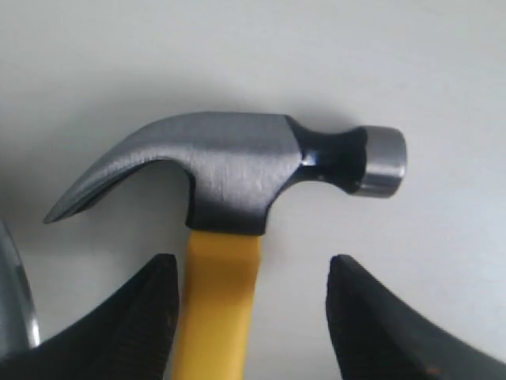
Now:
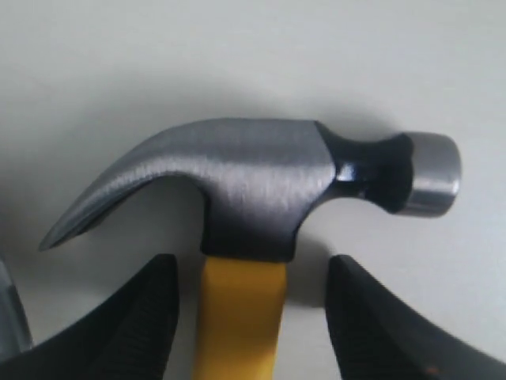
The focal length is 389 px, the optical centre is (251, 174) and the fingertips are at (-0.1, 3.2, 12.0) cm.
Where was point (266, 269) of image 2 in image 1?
[242, 241]
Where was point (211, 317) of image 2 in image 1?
[195, 281]
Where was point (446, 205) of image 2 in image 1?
[394, 187]
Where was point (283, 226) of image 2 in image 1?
[257, 204]
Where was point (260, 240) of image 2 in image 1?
[237, 216]
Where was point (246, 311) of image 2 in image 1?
[224, 277]
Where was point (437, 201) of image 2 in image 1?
[387, 183]
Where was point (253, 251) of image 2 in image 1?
[231, 225]
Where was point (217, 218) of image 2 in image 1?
[200, 197]
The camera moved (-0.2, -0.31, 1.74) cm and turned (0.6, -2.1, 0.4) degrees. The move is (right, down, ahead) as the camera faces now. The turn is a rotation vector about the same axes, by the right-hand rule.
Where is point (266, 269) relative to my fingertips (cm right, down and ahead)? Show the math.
Same point in image 1: (242, 241)
Lens distortion: small
With the camera's turn undone = (242, 241) rotated by (-0.6, 2.1, -0.4) degrees = (257, 245)
Shift in y = 245 − 269 = -24 px
Pixels from centre = 245 − 174 = 71 px
Depth = (focal length × move down − pixels from centre × move ahead) ÷ shift = (389 × (-0.31) − 71 × 1.74) ÷ (-24) = (-120.59 − 123.54) ÷ (-24) = -244.13 ÷ (-24) = 10.2 cm
Right of the camera = (x − centre x) × depth ÷ focal length = (266 − 251) × 10.2 ÷ 389 = 0.4 cm
Down from the camera = (y − centre y) × depth ÷ focal length = (269 − 174) × 10.2 ÷ 389 = 2.5 cm
From the fingertips = (right, down, depth) − fingertips = (0.4, 2.5, 10.2) − (-0.1, 3.2, 12.0) = (0.5, -0.7, -1.8) cm
Between the fingers? maybe
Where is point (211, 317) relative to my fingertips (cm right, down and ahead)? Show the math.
Same point in image 1: (195, 281)
Lens distortion: small
With the camera's turn undone = (195, 281) rotated by (-0.6, 2.1, -0.4) degrees = (210, 285)
Shift in y = 285 − 317 = -32 px
Pixels from centre = 285 − 174 = 111 px
Depth = (focal length × move down − pixels from centre × move ahead) ÷ shift = (389 × (-0.31) − 111 × 1.74) ÷ (-32) = (-120.59 − 193.14) ÷ (-32) = -313.73 ÷ (-32) = 9.8 cm
Right of the camera = (x − centre x) × depth ÷ focal length = (211 − 251) × 9.8 ÷ 389 = -1.0 cm
Down from the camera = (y − centre y) × depth ÷ focal length = (317 − 174) × 9.8 ÷ 389 = 3.6 cm
From the fingertips = (right, down, depth) − fingertips = (-1.0, 3.6, 9.8) − (-0.1, 3.2, 12.0) = (-0.9, 0.4, -2.2) cm
Between the fingers? yes
